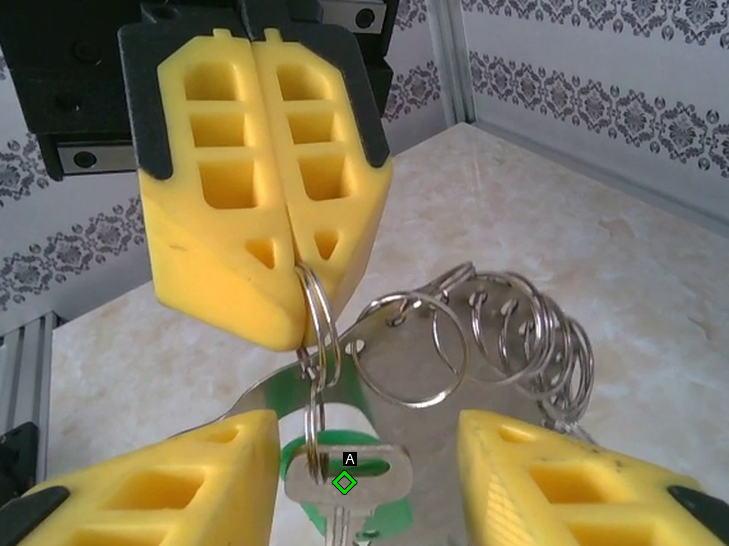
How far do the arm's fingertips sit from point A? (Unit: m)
0.018m
